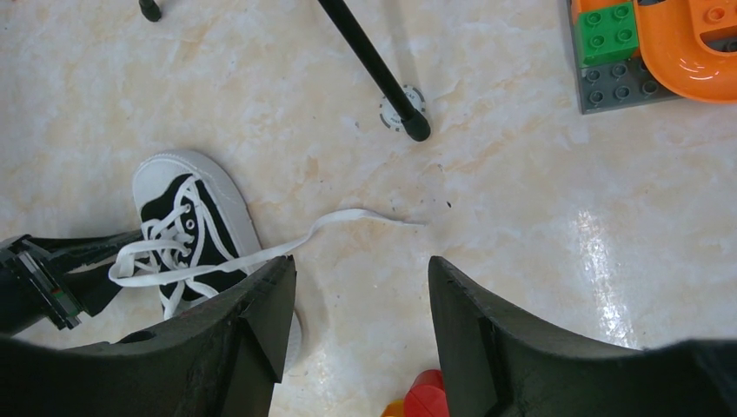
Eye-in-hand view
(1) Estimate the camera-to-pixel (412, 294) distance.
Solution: 31.4 centimetres.
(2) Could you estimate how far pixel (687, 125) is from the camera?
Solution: 25.6 centimetres.
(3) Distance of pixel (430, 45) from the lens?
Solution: 31.8 centimetres.
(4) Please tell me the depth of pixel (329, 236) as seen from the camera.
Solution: 34.1 centimetres.
